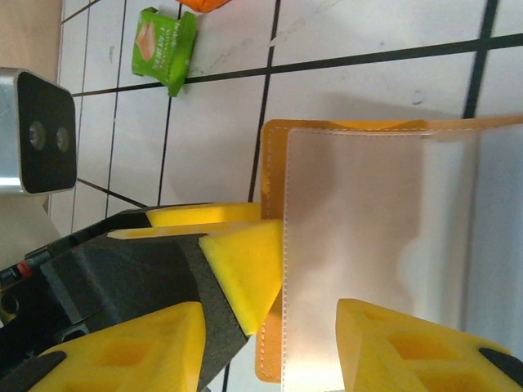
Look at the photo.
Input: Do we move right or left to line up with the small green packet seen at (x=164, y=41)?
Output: Left for the small green packet seen at (x=164, y=41).
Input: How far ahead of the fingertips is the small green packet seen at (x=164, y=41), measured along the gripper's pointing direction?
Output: About 7.0 inches, forward only.
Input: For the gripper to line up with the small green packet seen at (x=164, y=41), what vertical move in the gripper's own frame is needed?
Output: A correction of 2.8 inches up.
